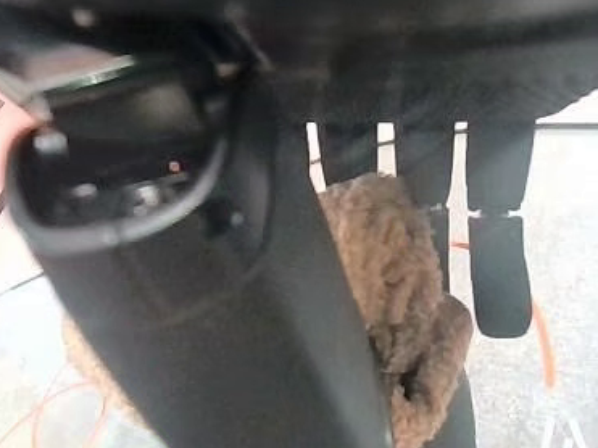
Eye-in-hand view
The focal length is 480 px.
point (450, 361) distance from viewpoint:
96 millimeters
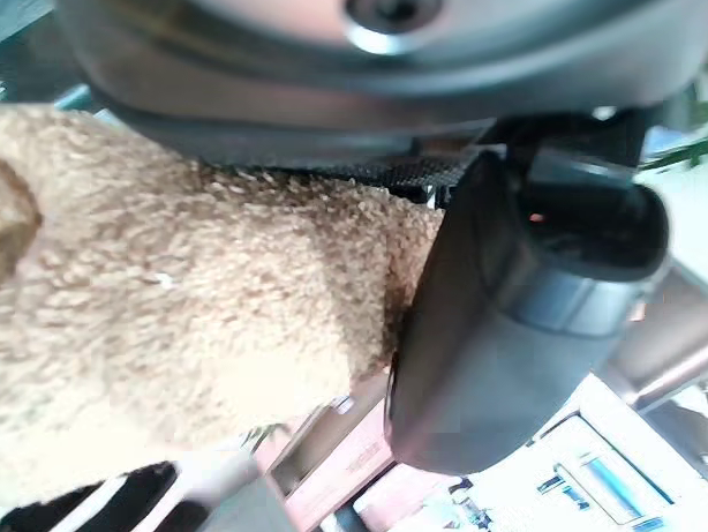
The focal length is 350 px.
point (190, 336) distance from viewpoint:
69 millimeters
